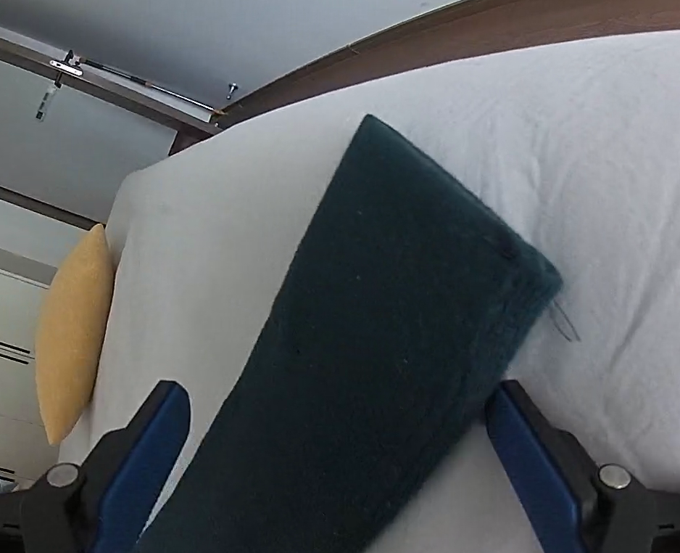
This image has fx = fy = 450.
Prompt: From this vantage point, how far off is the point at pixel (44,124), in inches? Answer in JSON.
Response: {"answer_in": 117.0}

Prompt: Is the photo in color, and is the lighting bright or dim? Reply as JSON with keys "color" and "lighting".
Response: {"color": true, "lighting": "dim"}

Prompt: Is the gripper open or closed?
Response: open

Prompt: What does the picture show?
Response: A gripper with blue pads is positioned around a long dark green fabric item on a white sheet, with a yellow cushion off to the left.

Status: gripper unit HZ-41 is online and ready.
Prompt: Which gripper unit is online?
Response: The gripper unit online is HZ-41.

